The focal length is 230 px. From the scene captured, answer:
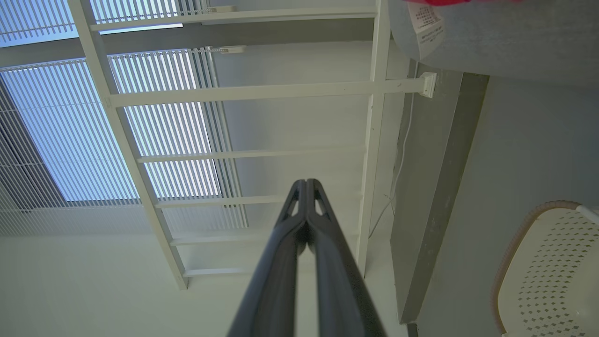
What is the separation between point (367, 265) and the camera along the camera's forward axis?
1.120 meters

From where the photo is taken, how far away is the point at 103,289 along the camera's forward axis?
107.1 centimetres

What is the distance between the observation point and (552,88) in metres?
0.376

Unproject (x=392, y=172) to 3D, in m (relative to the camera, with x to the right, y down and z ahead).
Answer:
(0.350, 0.013, 0.855)

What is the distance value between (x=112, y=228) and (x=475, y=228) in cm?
161.0

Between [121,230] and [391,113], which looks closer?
[391,113]

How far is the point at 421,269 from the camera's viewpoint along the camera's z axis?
839mm

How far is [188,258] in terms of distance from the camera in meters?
1.093

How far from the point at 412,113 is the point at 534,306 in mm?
522

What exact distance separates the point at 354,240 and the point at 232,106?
0.829 meters

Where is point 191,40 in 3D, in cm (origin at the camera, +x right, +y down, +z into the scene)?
(-36.8, -43.8, 76.4)

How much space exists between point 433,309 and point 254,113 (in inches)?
39.19

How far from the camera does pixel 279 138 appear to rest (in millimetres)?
1007

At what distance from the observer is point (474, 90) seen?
0.542m

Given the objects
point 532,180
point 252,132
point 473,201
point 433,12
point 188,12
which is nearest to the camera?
point 433,12

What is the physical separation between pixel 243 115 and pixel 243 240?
0.576m

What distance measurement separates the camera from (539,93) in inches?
15.74

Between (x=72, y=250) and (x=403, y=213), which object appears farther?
(x=72, y=250)

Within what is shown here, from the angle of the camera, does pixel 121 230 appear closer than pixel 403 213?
No

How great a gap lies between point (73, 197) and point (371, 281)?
1553 mm

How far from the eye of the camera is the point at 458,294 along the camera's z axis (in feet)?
2.181

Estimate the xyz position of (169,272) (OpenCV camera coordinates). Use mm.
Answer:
(-626, 502, 1088)

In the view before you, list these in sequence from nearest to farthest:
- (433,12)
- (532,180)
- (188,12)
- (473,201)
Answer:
1. (433,12)
2. (532,180)
3. (473,201)
4. (188,12)
